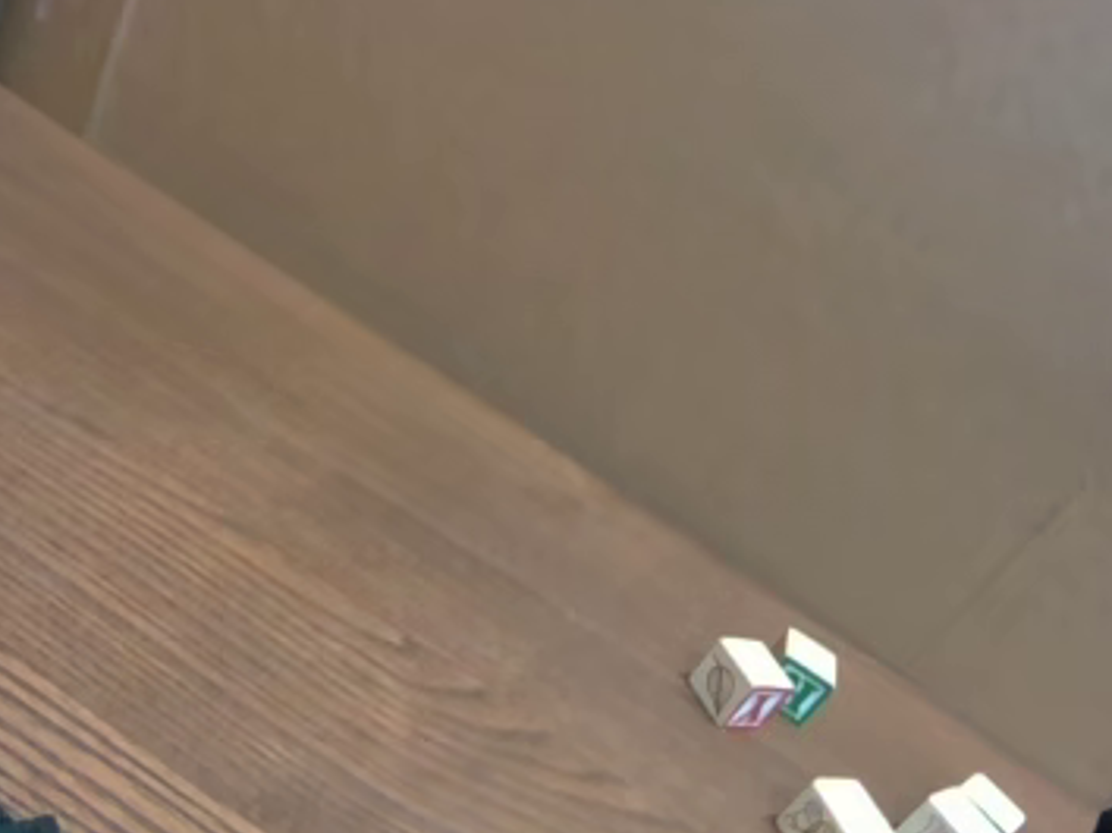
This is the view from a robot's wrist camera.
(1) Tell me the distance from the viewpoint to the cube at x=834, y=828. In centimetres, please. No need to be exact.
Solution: 41cm.
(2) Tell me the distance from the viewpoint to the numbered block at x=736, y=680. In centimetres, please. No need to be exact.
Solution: 47cm.
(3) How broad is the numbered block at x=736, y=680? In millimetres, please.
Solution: 38mm.
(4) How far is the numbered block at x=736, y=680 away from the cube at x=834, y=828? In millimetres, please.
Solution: 82mm.
